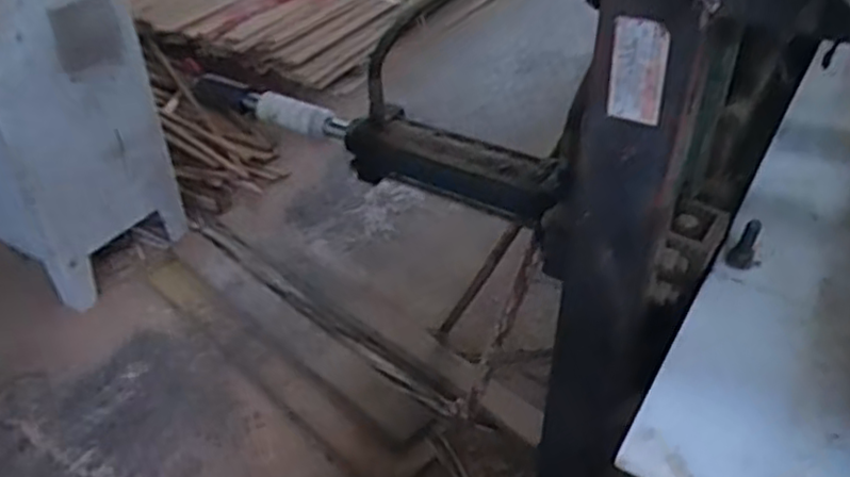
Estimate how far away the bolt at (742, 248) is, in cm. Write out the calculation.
Edges: (752, 219), (741, 269)
True size ≈ 5.7 cm
Apparent size = √((752 − 741)² + (269 − 219)²) = 51 px
Focal length ≈ 740 px
Depth = focal length × true size / apparent size = 740 × 5.7 / 51 = 82.7 cm
